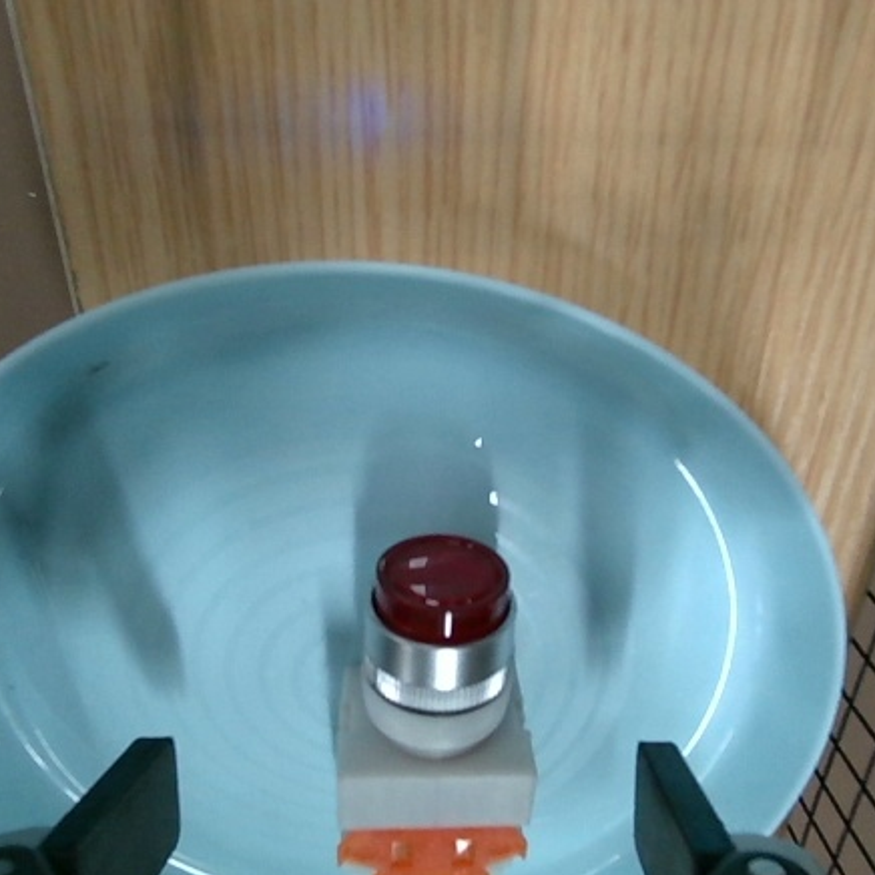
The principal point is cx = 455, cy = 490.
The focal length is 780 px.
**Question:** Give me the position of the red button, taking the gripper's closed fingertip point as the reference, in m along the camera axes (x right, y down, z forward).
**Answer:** (0.008, -0.045, -0.034)

